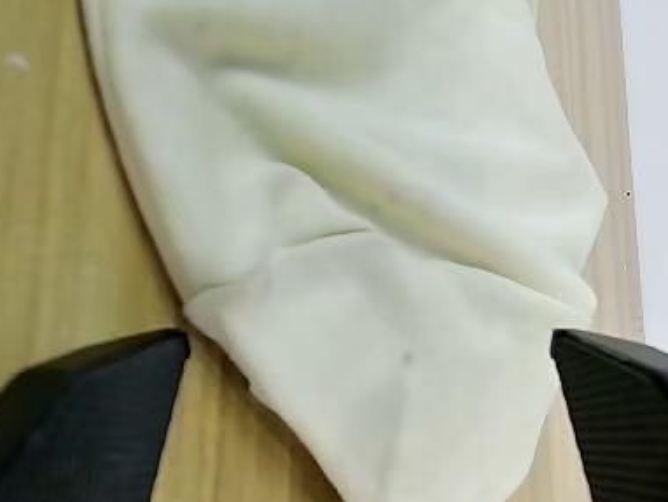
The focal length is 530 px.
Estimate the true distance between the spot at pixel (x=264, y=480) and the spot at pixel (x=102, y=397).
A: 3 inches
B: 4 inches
A
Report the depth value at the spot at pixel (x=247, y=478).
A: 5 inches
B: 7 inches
A
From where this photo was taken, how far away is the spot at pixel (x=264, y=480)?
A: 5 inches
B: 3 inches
A
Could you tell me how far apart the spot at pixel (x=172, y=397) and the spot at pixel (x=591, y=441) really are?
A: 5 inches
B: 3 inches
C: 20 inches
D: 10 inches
B
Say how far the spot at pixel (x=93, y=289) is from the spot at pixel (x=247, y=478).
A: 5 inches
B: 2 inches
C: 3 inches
B
